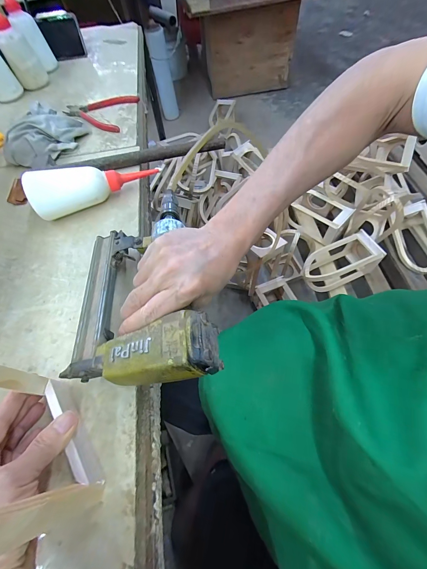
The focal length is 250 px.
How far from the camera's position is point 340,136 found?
0.770 feet

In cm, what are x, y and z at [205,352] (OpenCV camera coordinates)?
(-0.6, 5.1, 19.0)

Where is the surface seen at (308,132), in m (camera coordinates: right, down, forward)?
(0.089, -0.142, 0.236)

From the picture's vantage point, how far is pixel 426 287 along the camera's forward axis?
36.55 inches

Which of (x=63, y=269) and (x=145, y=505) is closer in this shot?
(x=145, y=505)

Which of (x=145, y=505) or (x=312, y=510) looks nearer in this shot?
(x=145, y=505)

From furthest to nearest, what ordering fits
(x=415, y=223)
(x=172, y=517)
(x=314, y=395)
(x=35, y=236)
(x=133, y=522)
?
(x=415, y=223)
(x=172, y=517)
(x=35, y=236)
(x=314, y=395)
(x=133, y=522)

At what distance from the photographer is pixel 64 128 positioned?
0.455m

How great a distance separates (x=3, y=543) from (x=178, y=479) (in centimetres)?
90.3

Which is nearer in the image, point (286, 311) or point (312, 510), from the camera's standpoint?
point (312, 510)

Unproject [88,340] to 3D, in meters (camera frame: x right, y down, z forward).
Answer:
(-0.124, 0.055, 0.251)

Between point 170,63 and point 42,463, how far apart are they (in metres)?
2.749

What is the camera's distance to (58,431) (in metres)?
0.207

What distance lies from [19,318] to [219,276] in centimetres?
25.4

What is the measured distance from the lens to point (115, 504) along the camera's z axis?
21.1 centimetres

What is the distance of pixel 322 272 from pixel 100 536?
0.993m

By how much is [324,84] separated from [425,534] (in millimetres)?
2370

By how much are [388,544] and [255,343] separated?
228 millimetres

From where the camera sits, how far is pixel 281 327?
35.9 centimetres

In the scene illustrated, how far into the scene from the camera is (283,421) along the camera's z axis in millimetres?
314

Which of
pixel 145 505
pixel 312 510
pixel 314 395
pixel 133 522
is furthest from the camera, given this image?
pixel 314 395

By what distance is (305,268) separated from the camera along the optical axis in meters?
0.912

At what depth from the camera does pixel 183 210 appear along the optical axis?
1.149 meters
